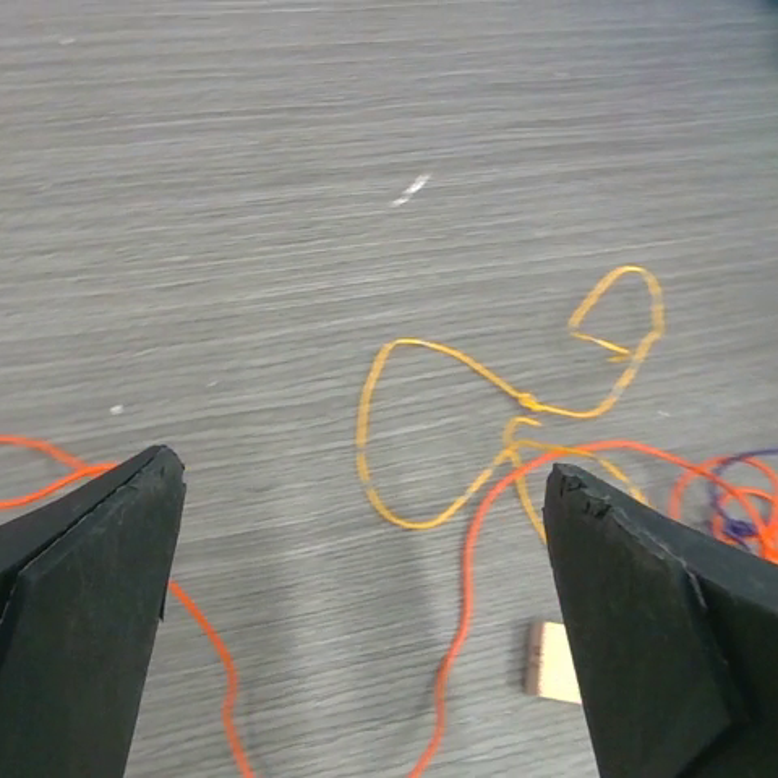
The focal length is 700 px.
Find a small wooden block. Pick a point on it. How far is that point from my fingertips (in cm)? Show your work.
Where the fingertips would meet: at (360, 477), depth ≈ 14.9 cm
Small wooden block: at (550, 676), depth ≈ 23.3 cm
Ahead = object depth - fingertip depth = 23.3 - 14.9 = 8.4 cm
Right of the fingertips ≈ 6.1 cm
Down from the fingertips ≈ 7.7 cm
Total distance = √(ahead² + right² + down²) = √(8.4² + 6.1² + 7.7²) = 12.9 cm
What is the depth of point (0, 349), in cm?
26.6
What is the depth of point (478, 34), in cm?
36.1
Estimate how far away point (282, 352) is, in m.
0.281
